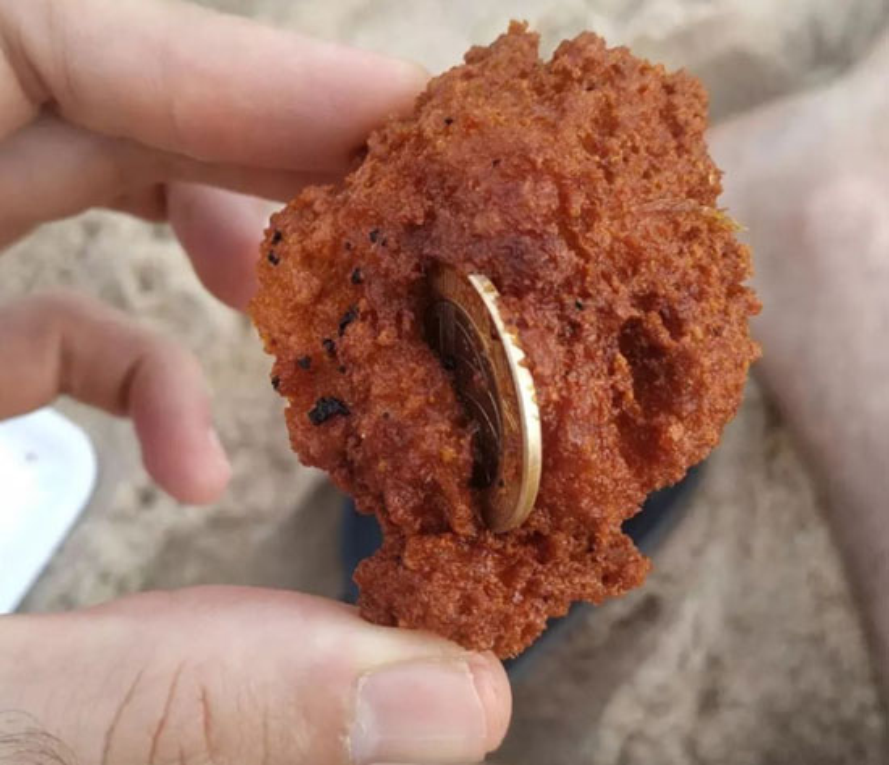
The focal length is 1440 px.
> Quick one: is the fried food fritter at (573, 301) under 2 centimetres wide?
No.
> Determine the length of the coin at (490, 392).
Best guess, 2.4 centimetres.
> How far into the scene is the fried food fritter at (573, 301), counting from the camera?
Around 13.4 centimetres.
